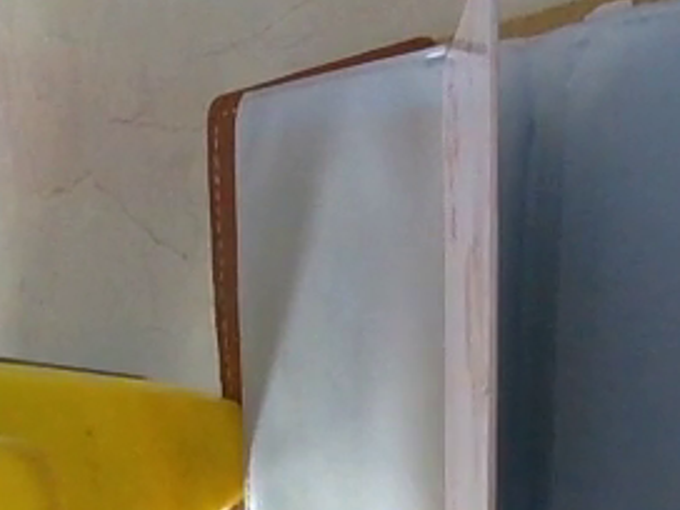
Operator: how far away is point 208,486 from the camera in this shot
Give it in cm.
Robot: 17.2 cm
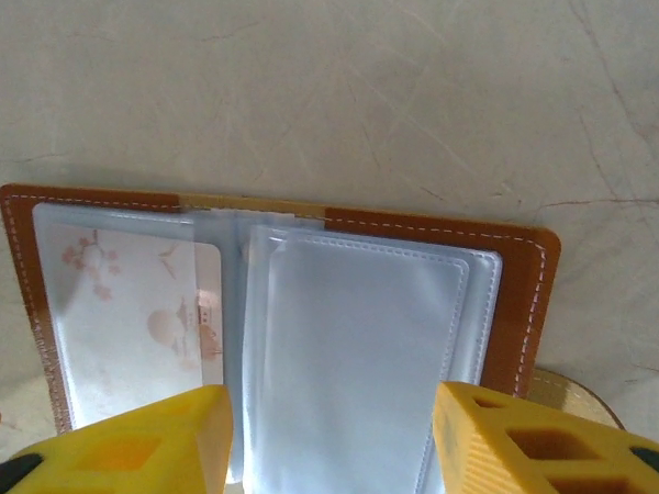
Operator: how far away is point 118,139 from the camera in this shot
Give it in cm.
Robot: 12.4 cm
